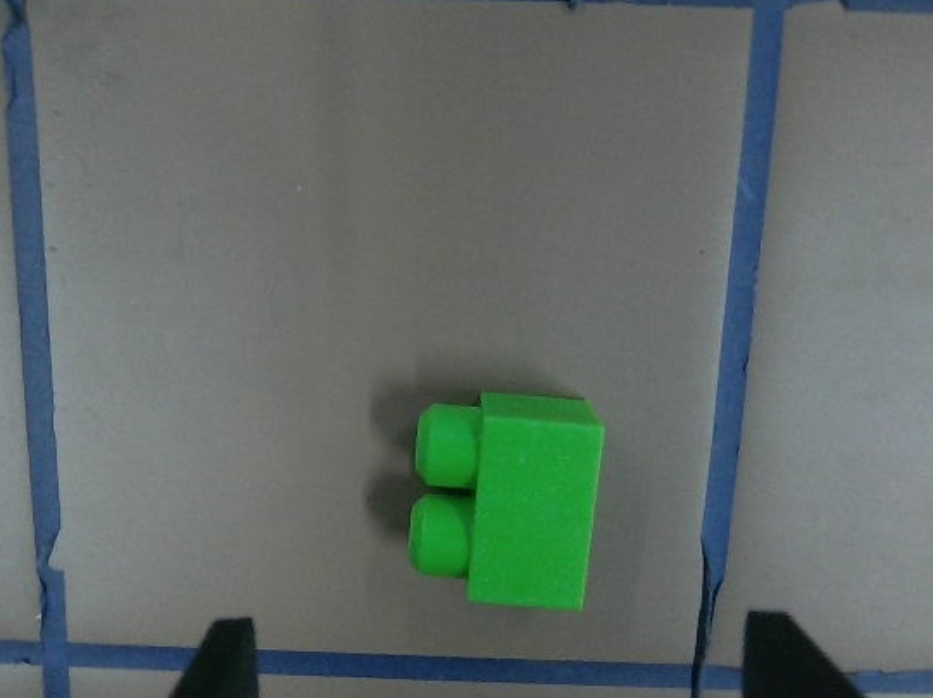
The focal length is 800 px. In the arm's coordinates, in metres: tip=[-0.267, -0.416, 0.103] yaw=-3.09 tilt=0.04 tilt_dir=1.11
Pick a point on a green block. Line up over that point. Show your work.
Green block: at (514, 502)
Where the gripper would land: (480, 487)
Gap right in the image ≈ 0.011 m
Gap up in the image ≈ -0.006 m
Image right, in the arm's axes = (cos(yaw), sin(yaw)) = (cos(-3.09), sin(-3.09)) = (-0.999, -0.052)
Image up, in the arm's axes = (-sin(yaw), cos(yaw)) = (0.052, -0.999)
Move = gap right × image right + gap up × image up = 0.011 × (-0.999, -0.052) + (-0.006) × (0.052, -0.999) = (-0.011, 0.005) m
New position = tip + move = (-0.267, -0.416) + (-0.011, 0.005) = (-0.278, -0.411) m
Length of the move = √((-0.011)² + 0.005²) = 0.012 m
Lined up before moving (within 0.02 m)? 0.012 < 0.02, so yes
